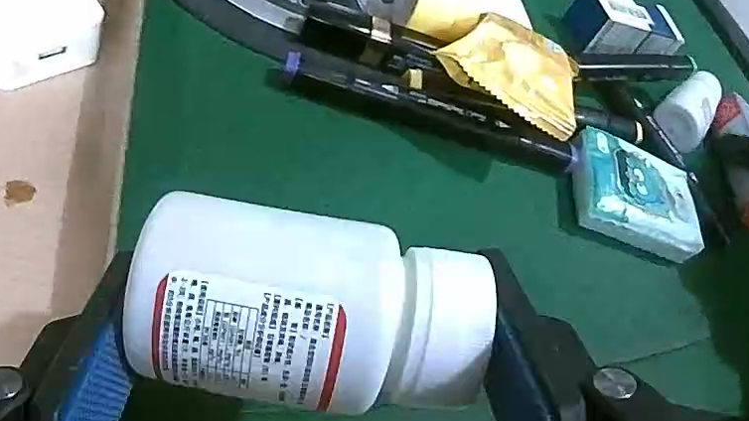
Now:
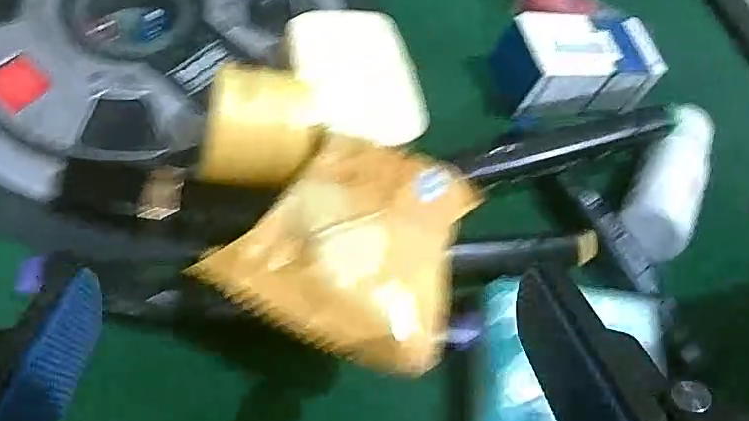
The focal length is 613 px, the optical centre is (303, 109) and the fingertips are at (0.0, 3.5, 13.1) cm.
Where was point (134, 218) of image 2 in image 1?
[364, 39]
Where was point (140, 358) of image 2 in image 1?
[370, 133]
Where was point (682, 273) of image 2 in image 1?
[698, 162]
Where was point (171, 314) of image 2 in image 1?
[394, 101]
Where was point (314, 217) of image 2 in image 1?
[499, 38]
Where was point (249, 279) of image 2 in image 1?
[463, 63]
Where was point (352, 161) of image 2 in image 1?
[510, 22]
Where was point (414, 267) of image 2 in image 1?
[558, 77]
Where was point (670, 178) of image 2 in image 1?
[691, 98]
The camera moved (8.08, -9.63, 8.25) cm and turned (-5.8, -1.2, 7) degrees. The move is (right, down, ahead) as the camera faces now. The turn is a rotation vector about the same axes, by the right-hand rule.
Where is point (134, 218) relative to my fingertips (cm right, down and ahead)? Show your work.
Same point in image 1: (364, 39)
Lens distortion: small
Without the rotation = (364, 39) rotated by (5.8, 1.2, -7) degrees = (365, -33)
Disparity in y = -33 - 218 = -251 px
Pixels from centre = -33 - 109 = -142 px
Depth = (focal length * move down - pixels from centre * move ahead) / disparity = (613 * (-9.63) - (-142) * 8.25) / (-251) = (-5903.19 - (-1171.5)) / (-251) = -4731.69 / (-251) = 18.9 cm
Right of the camera ~ -5.4 cm
Down from the camera ~ 3.5 cm
From the fingertips = (right, down, depth) - fingertips = (-5.4, 3.5, 18.9) - (0.0, 3.5, 13.1) = (-5.4, 0.0, 5.8) cm
Would closing now pinch that exact spot? no
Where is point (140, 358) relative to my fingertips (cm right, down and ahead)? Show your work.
Same point in image 1: (370, 133)
Lens distortion: too large to triangulate
Estimated depth ~ 17.4 cm
Right of the camera ~ -5.0 cm
Down from the camera ~ 7.7 cm
From the fingertips = (right, down, depth) - fingertips = (-5.0, 7.7, 17.4) - (0.0, 3.5, 13.1) = (-5.0, 4.2, 4.3) cm
Would closing now pinch that exact spot? no
